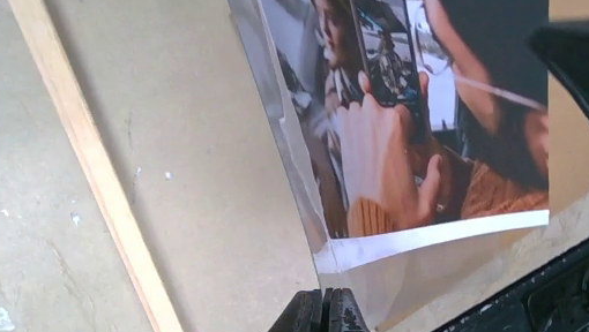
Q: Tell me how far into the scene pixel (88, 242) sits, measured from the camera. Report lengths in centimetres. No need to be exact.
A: About 38cm from the camera.
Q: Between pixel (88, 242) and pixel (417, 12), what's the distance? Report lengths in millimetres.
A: roughly 333mm
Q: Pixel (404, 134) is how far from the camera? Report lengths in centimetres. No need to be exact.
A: About 44cm.
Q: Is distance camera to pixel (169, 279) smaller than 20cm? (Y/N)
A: N.
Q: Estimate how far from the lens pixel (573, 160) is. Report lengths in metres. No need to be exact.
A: I'd say 0.51m.
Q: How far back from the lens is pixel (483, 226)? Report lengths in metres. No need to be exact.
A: 0.47m from the camera.
